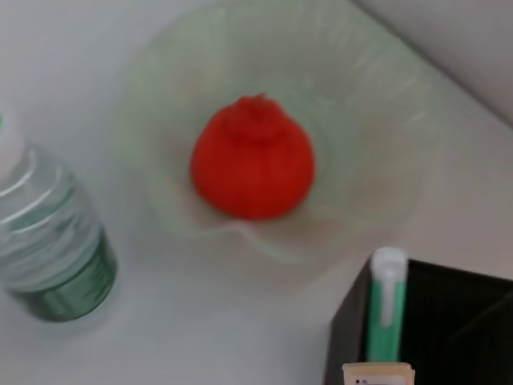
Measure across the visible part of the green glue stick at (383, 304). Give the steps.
Actual span ≈ 1.5 cm
Edge pixels: (370, 304), (404, 305)
Span in pixels = √((404 - 370)² + (305 - 304)²) = 34 px
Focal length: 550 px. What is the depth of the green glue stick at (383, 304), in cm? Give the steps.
Depth = focal length · actual span / span in pixels = 550 · 1.5 / 34 = 24.3 cm
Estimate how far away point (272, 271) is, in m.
0.366
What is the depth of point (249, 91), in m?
0.440
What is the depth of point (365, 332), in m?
0.249
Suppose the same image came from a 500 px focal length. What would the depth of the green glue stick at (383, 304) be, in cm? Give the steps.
Depth = focal length · actual span / span in pixels = 500 · 1.5 / 34 = 22.1 cm
